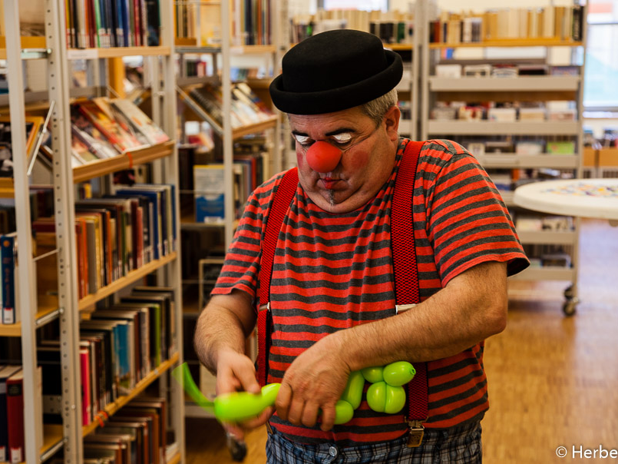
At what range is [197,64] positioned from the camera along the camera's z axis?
17.1 ft

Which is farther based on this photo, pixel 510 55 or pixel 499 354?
pixel 510 55

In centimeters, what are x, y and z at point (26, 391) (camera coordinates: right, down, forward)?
(-73, 41, 211)

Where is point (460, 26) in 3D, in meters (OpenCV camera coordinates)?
(1.00, -1.36, 5.34)

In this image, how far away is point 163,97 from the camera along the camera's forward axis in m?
3.01

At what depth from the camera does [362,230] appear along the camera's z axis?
1326mm

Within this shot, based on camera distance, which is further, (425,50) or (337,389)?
(425,50)

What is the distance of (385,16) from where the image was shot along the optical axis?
5.55 m

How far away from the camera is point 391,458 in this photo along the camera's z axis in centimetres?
134

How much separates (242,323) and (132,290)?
1854 mm

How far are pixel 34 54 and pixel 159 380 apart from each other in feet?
5.45

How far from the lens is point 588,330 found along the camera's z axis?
500 cm

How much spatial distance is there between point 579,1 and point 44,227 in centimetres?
706

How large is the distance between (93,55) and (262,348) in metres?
1.24

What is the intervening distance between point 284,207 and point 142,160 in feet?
4.40

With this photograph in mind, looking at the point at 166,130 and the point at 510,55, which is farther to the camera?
the point at 510,55

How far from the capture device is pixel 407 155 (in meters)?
1.35

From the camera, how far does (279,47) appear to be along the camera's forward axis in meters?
4.24

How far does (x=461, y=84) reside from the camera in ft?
17.5

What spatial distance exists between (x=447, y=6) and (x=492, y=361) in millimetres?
6340

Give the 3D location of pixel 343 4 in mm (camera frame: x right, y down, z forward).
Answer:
(451, -2973, 10574)

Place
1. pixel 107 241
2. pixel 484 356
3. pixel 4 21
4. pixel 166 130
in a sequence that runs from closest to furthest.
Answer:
1. pixel 4 21
2. pixel 107 241
3. pixel 166 130
4. pixel 484 356

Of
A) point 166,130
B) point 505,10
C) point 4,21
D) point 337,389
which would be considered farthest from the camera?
point 505,10
